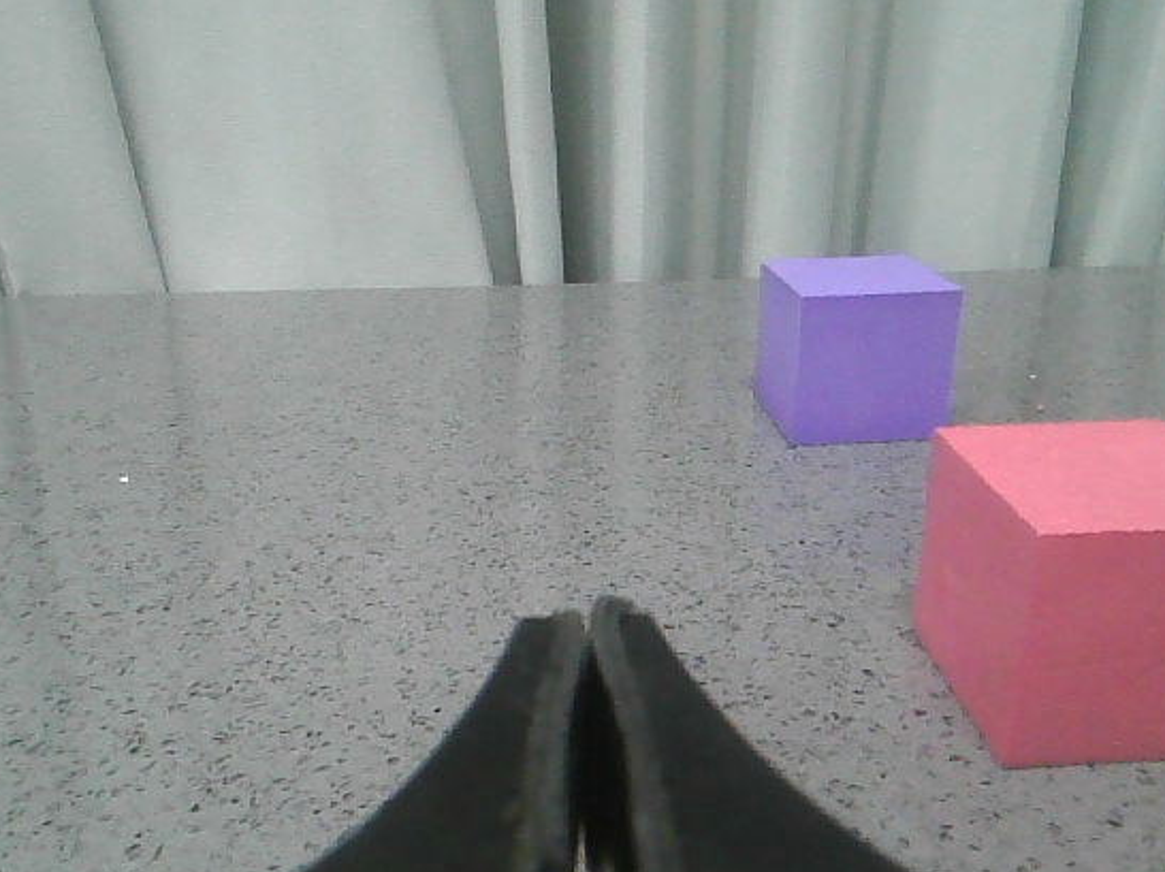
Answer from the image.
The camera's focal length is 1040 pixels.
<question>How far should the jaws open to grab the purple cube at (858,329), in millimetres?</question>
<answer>Around 78 mm across.</answer>
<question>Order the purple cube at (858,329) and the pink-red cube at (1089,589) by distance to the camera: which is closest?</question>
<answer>Closer: the pink-red cube</answer>
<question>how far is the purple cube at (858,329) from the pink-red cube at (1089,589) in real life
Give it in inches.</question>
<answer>Approximately 7.3 in.</answer>
